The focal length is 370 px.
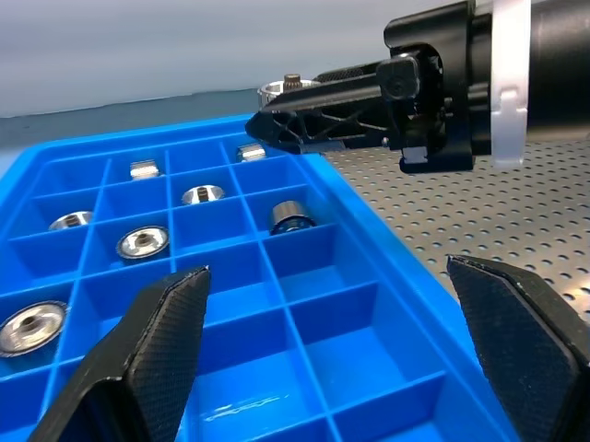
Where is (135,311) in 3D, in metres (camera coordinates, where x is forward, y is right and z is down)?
(0.074, -0.033, 0.019)

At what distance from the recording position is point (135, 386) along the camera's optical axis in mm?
61

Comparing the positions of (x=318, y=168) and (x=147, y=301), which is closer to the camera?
(x=147, y=301)

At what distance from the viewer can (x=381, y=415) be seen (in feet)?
0.46

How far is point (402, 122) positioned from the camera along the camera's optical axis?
0.448 ft

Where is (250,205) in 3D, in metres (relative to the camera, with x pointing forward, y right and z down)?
(0.252, -0.032, -0.011)

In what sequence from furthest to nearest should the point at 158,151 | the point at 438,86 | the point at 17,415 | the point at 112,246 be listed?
the point at 158,151 → the point at 112,246 → the point at 17,415 → the point at 438,86

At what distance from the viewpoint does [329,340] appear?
19.1 cm

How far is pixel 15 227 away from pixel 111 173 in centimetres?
8.3

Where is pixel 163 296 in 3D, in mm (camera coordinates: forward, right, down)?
(78, -29, 16)

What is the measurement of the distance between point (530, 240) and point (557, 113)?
7.50 inches

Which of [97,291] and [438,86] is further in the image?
[97,291]

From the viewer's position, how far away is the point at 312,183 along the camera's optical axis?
25.2 centimetres

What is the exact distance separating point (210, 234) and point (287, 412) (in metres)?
0.13

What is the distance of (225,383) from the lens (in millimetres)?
174

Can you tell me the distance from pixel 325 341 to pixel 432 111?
0.12 meters

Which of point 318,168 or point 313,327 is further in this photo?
point 318,168

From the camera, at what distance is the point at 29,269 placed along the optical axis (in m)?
0.22

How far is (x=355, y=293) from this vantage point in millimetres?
180

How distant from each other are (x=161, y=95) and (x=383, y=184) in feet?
1.34

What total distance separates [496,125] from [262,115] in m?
0.09

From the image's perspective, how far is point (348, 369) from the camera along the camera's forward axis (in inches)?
7.01

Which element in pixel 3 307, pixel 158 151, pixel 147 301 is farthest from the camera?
pixel 158 151
